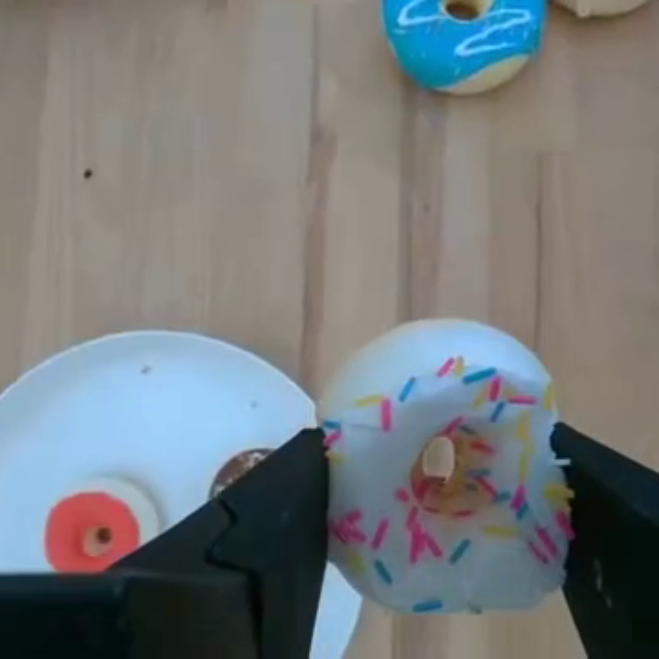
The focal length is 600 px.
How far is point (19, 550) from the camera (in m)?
0.27
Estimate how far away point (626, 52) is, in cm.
31.9
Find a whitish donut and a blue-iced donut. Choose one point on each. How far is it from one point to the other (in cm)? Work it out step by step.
Whitish donut: pixel (451, 495), depth ≈ 9.7 cm
Blue-iced donut: pixel (460, 54), depth ≈ 28.6 cm
Offset in the image plane ≈ 16.5 cm
Depth offset = 28.6 − 9.7 = 18.9 cm
Distance = √(offset in the image plane² + depth offset²) = √(16.5² + 18.9²) = 25.1 cm
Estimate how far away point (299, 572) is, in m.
0.08
